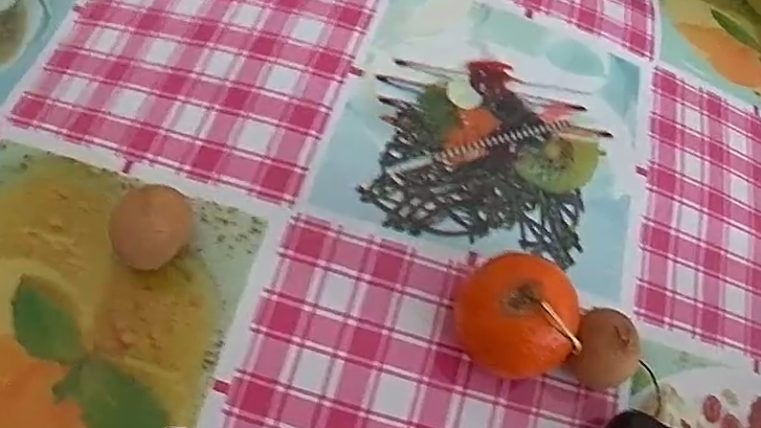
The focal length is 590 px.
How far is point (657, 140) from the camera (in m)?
0.229
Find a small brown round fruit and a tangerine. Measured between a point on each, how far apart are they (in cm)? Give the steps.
Small brown round fruit: pixel (151, 220), depth ≈ 16.2 cm
Tangerine: pixel (503, 328), depth ≈ 16.1 cm
Gap across the image ≈ 10.7 cm
Depth gap = 16.2 - 16.1 = 0.1 cm
Distance = √(gap across the image² + depth gap²) = √(10.7² + 0.1²) = 10.7 cm
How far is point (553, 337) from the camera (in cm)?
16.1
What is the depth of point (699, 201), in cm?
22.3
